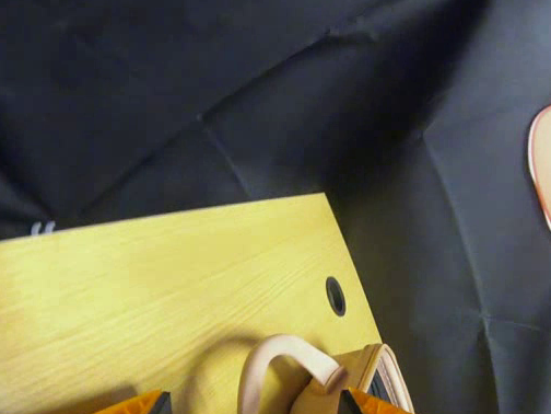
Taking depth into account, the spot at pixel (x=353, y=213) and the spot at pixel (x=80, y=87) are 434 millimeters apart.
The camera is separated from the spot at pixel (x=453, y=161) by 423 millimeters.
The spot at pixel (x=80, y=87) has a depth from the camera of 386 millimeters.
